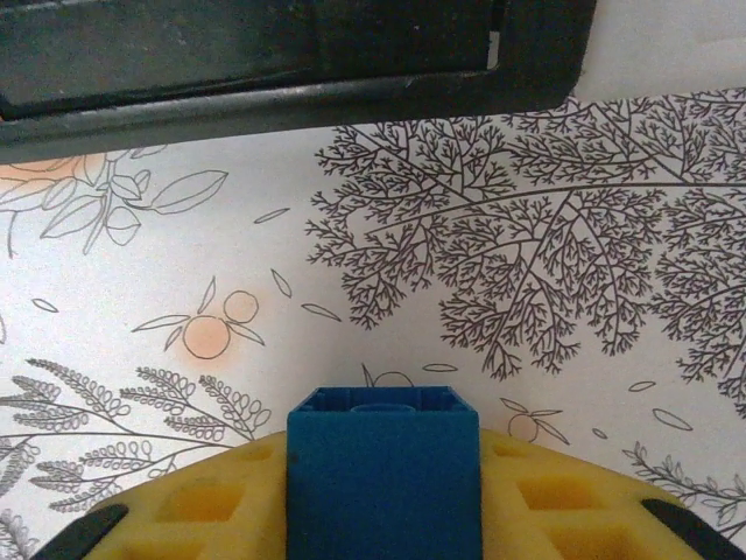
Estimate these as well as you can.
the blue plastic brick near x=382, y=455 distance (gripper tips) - 1.9 centimetres
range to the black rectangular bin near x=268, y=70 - 7.9 centimetres
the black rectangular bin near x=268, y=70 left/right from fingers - 2.0 centimetres left
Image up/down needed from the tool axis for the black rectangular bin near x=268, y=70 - up
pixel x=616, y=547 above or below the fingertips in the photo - below
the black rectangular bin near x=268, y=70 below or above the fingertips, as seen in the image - above
